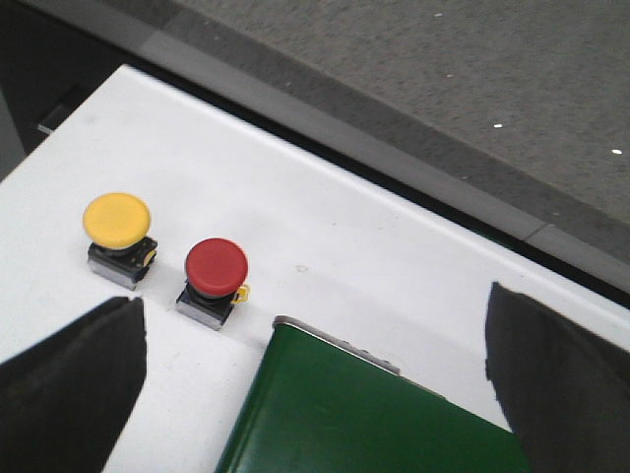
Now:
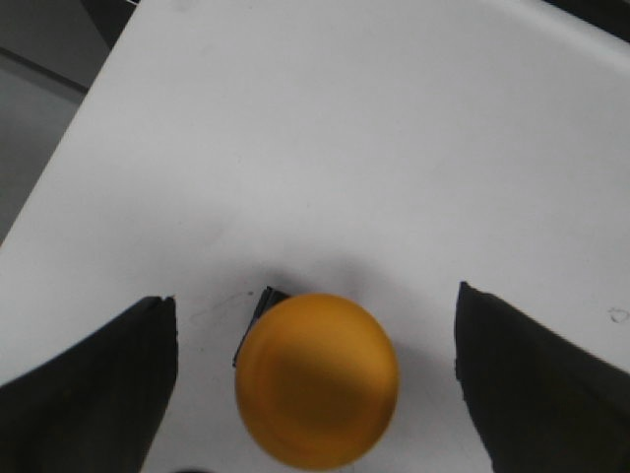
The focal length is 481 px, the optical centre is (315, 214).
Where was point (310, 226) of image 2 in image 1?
hidden
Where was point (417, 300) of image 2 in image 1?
hidden
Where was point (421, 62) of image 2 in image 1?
[209, 152]
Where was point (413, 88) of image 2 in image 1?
[203, 162]
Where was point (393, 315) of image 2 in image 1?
[179, 261]
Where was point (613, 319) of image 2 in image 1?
[298, 271]
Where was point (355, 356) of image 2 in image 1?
[131, 212]
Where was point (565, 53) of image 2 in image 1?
[283, 155]
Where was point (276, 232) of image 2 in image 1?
hidden
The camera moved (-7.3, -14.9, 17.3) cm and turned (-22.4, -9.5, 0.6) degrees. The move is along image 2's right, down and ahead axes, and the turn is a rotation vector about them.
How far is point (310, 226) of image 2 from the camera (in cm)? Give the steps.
Match in image 1: hidden, so can't triangulate
Depth by eye ≈ 19.4 cm
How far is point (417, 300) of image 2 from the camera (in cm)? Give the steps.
Match in image 1: hidden, so can't triangulate
Depth by eye ≈ 19.4 cm
